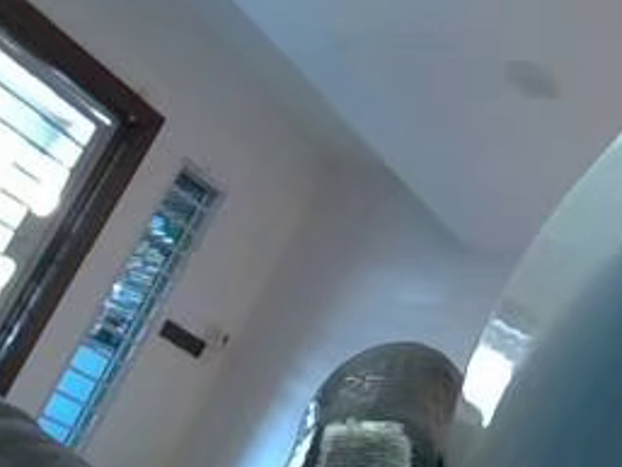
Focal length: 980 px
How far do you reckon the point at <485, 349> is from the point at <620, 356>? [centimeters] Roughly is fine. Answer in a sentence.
The distance from the point at <485, 349> to the point at <620, 356> is 1 centimeter.
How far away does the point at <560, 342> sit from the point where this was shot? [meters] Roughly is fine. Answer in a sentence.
From the lens, the point at <560, 342> is about 0.06 meters away.
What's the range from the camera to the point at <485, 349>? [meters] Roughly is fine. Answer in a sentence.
Seen from the camera, the point at <485, 349> lies at a depth of 0.07 meters.
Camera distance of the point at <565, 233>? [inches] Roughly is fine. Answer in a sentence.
The point at <565, 233> appears at a camera distance of 3 inches.
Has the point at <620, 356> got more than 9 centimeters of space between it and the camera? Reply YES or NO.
NO
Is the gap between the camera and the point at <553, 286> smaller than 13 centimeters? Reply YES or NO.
YES
